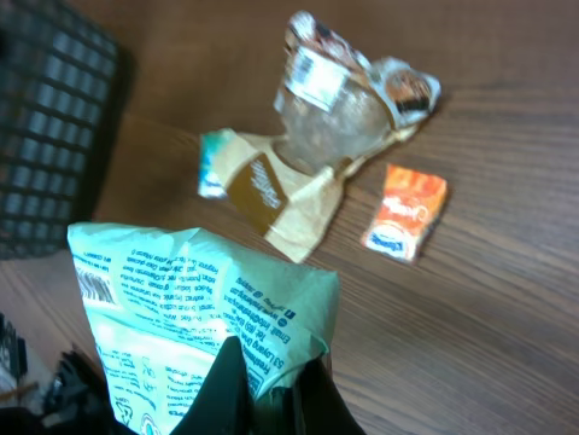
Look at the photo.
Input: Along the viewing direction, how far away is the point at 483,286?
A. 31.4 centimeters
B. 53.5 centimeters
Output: A. 31.4 centimeters
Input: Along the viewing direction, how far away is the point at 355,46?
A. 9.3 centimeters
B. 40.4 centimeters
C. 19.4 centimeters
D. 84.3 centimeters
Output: B. 40.4 centimeters
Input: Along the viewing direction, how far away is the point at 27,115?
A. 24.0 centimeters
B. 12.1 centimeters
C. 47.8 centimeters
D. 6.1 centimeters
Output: C. 47.8 centimeters
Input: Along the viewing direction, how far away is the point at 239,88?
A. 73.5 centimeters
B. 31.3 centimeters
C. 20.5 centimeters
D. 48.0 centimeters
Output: D. 48.0 centimeters
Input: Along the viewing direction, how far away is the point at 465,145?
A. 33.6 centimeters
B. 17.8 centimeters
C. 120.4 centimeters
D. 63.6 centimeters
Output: A. 33.6 centimeters
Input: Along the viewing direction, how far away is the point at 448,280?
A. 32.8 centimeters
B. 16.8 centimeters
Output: A. 32.8 centimeters
